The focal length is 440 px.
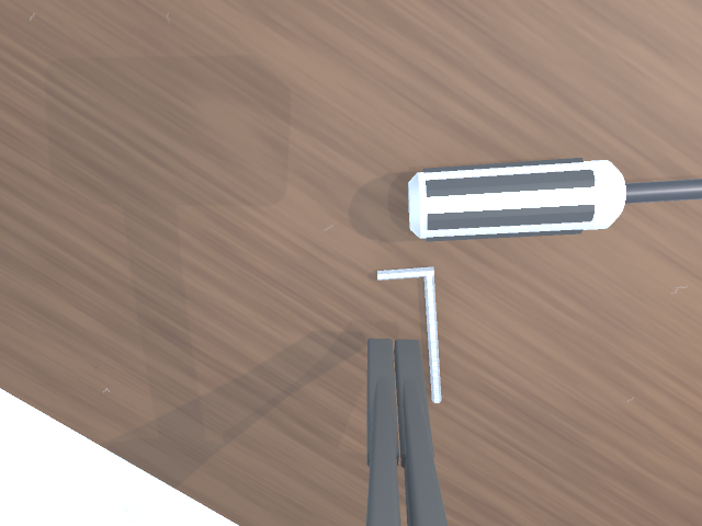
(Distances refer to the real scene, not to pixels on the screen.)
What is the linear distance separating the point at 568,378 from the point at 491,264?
5.4 centimetres

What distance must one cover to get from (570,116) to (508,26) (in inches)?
1.37

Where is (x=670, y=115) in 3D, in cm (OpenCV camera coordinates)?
(10.1, -4.7, 13.9)

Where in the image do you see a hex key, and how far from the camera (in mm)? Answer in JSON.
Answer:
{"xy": [430, 318], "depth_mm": 161}

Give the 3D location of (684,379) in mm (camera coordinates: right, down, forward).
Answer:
(123, 43, 161)

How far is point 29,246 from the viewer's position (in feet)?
0.563

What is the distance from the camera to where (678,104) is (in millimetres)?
138

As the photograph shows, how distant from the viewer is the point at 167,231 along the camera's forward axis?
165mm

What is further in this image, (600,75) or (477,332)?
(477,332)

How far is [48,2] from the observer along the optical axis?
14.7 centimetres

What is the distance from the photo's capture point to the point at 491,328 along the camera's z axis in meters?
0.163

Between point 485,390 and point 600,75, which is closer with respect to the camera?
point 600,75

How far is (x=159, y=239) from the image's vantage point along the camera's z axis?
0.544ft

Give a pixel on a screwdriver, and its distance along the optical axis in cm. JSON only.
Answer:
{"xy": [529, 198], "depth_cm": 12.8}

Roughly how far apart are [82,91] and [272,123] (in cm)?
6.8

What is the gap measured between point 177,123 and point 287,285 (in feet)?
0.228

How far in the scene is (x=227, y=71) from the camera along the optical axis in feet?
0.484

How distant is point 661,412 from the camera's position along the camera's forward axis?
16.5 centimetres
